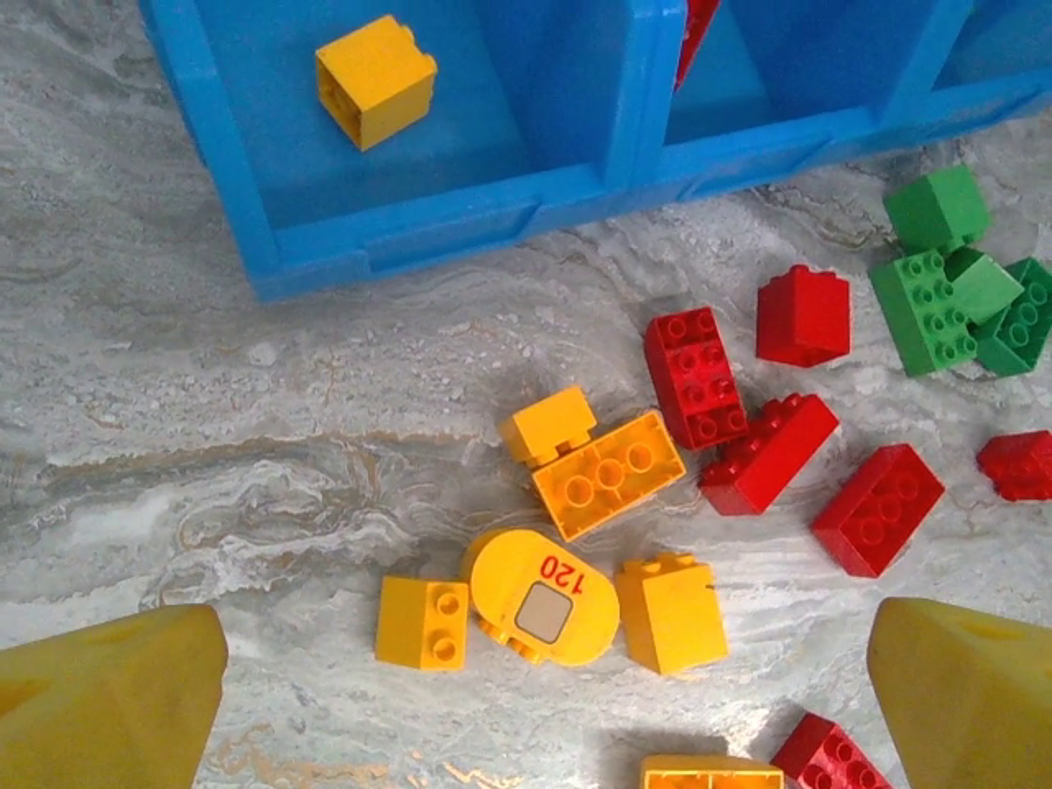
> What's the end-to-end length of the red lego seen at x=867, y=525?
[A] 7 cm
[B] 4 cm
[A]
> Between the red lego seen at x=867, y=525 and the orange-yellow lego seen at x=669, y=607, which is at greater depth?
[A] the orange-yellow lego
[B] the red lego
[B]
